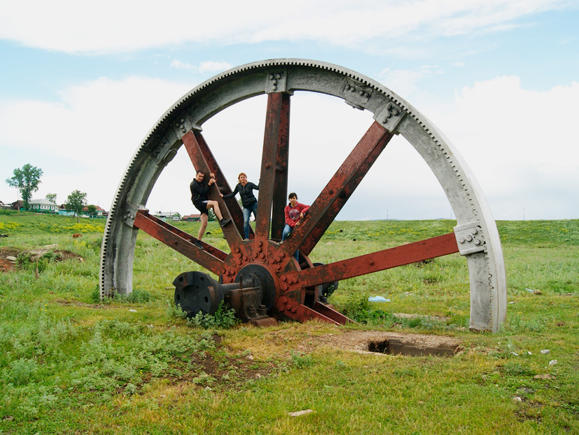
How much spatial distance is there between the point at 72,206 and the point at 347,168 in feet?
221

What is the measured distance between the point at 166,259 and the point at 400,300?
8687 mm

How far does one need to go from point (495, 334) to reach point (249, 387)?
3594 millimetres

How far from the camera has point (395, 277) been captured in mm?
15178

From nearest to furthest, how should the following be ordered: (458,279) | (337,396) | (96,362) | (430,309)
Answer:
(337,396)
(96,362)
(430,309)
(458,279)

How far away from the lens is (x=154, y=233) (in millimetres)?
10170

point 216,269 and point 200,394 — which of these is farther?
point 216,269

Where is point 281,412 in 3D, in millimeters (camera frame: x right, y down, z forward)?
(-64, 1610, 4209)

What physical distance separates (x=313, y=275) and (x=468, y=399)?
3827mm

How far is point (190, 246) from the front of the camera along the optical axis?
9.52 metres

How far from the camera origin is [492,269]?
6781mm

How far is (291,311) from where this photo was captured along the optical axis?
26.6 ft

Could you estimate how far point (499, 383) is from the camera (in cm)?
476

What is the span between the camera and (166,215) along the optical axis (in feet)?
259

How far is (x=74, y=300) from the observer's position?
10164mm

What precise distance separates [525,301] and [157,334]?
26.5 feet

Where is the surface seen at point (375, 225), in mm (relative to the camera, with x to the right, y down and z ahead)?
(7305, 662, 43075)

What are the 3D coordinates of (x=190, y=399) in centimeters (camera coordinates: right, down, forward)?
(-89, 163, 458)

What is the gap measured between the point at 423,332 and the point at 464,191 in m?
2.07

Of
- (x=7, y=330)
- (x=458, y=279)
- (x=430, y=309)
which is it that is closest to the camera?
(x=7, y=330)

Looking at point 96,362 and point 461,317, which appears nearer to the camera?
point 96,362

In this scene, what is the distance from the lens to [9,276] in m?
11.4

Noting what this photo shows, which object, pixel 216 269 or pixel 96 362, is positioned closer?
pixel 96 362
